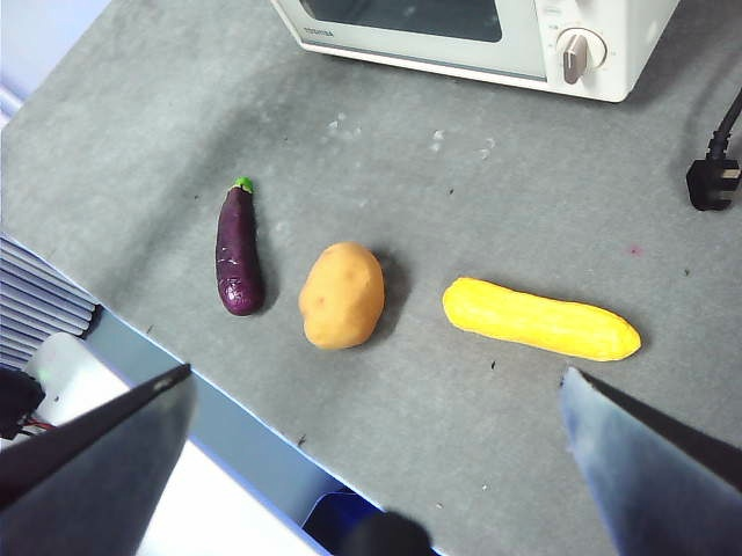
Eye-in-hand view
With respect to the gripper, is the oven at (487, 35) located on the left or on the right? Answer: right
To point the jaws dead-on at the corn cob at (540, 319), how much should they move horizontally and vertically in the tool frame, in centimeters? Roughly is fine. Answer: 11 centimeters right, then 8 centimeters down
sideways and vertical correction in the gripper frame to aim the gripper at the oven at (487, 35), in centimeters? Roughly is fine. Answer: 9 centimeters right, then 10 centimeters up
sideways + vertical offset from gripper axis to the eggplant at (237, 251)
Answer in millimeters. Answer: 132 millimeters left, then 81 millimeters down
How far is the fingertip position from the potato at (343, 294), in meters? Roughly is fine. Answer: roughly 0.26 meters
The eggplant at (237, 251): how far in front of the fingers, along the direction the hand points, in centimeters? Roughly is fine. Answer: roughly 34 centimeters
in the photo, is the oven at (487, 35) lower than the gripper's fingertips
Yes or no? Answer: no
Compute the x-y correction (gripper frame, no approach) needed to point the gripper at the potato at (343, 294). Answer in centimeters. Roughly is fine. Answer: 3 centimeters left, then 8 centimeters down
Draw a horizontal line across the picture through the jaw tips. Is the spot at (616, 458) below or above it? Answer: below
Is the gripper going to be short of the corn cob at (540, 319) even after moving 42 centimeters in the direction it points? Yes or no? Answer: no
